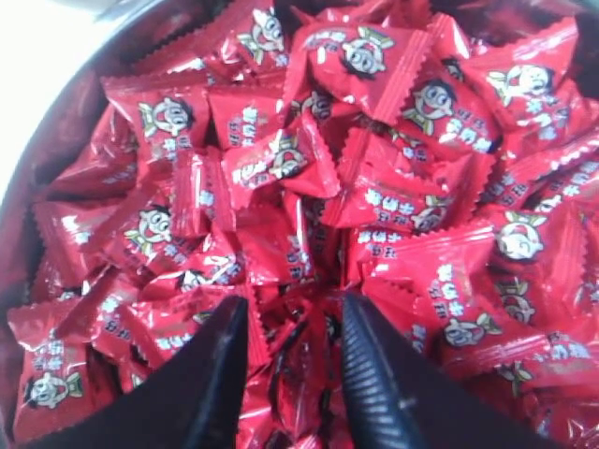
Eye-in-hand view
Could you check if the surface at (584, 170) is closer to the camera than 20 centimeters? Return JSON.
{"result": true}
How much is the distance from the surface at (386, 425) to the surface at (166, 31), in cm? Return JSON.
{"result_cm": 13.0}
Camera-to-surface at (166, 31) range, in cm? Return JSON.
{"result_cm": 14.8}
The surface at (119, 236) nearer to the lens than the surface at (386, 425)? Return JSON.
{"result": false}
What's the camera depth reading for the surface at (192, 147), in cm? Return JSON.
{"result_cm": 14.8}
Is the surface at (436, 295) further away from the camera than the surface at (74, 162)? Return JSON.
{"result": false}
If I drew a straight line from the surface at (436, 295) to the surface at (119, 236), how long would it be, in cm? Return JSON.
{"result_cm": 10.1}
